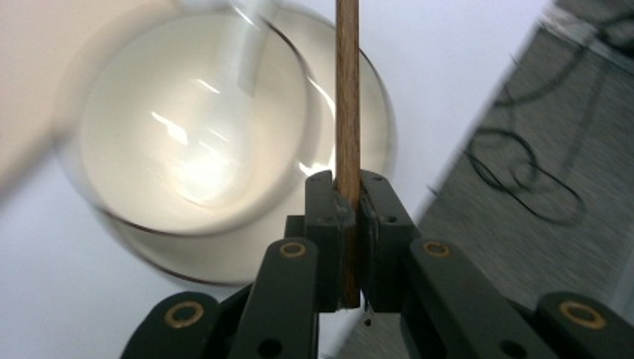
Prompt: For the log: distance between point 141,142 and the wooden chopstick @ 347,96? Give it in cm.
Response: About 13.5 centimetres.

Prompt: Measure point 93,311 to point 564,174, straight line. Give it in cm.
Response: About 112.5 centimetres.

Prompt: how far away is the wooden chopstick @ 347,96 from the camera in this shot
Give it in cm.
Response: About 10.1 centimetres.

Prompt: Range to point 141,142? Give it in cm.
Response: About 18.2 centimetres.

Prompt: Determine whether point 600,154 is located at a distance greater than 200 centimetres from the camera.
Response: No.

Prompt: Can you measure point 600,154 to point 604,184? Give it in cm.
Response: About 9.0 centimetres.

